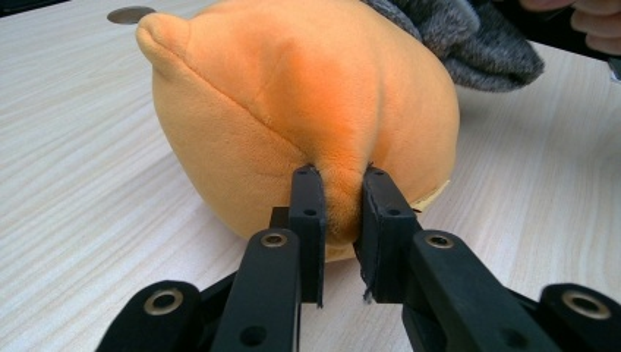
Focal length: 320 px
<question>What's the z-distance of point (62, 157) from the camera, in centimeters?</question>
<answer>~19.7 centimeters.</answer>
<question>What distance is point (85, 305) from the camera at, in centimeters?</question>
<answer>~13.8 centimeters.</answer>
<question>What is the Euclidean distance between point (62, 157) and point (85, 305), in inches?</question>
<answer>~4.2 inches.</answer>
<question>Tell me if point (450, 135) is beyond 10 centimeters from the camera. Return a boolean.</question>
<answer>True</answer>
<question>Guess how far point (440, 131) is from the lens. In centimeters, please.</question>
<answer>~13.3 centimeters.</answer>
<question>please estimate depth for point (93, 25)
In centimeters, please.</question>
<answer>~32.5 centimeters.</answer>
